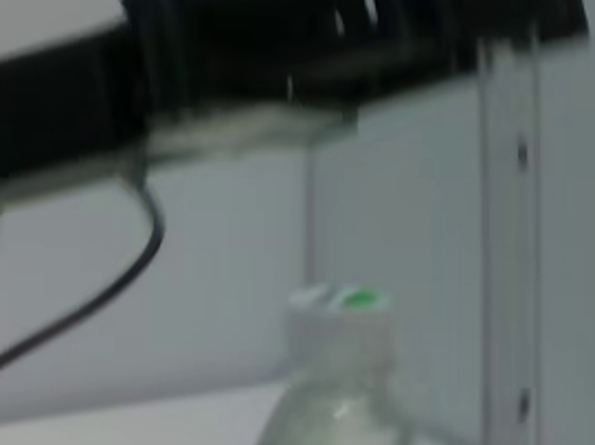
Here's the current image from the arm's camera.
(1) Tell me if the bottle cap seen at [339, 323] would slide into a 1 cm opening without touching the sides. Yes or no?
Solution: no
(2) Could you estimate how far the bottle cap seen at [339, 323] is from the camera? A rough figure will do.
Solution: 36 cm.
